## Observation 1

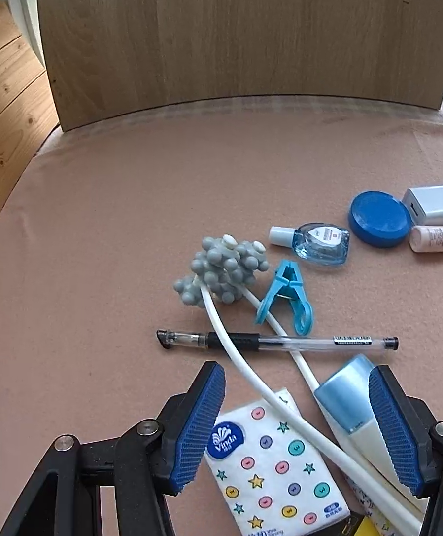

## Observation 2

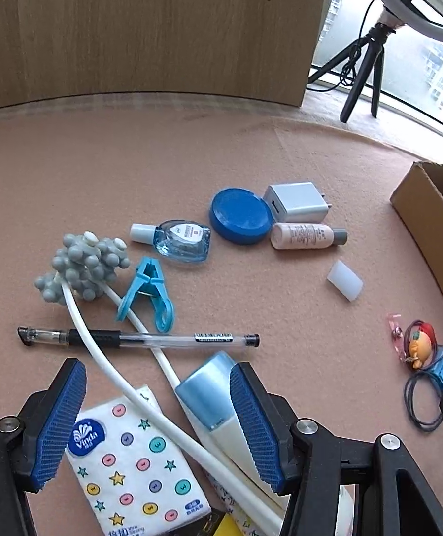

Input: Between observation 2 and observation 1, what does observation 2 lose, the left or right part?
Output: Left
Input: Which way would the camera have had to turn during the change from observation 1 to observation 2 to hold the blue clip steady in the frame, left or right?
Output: Left
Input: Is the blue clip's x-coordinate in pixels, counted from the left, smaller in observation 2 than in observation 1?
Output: Yes
